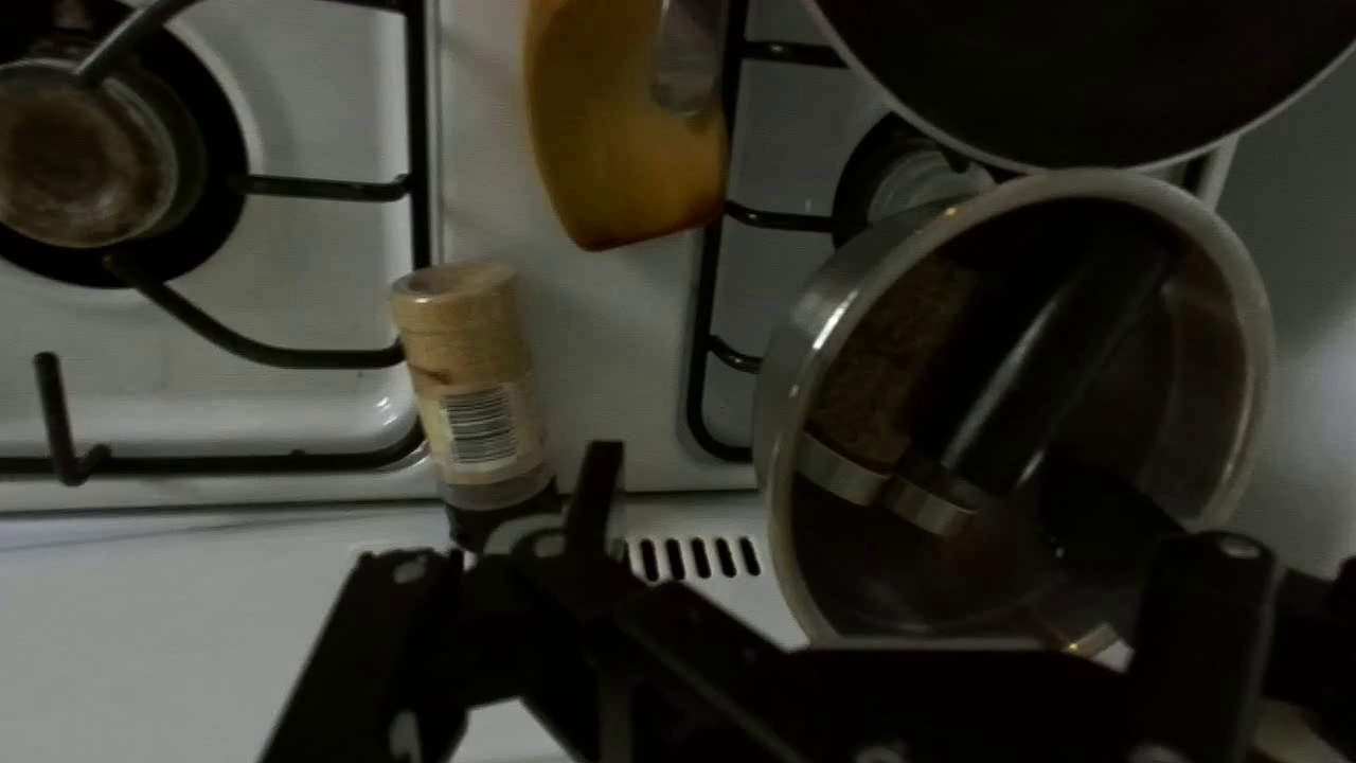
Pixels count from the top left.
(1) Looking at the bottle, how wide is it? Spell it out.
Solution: four centimetres
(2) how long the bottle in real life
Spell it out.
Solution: nine centimetres
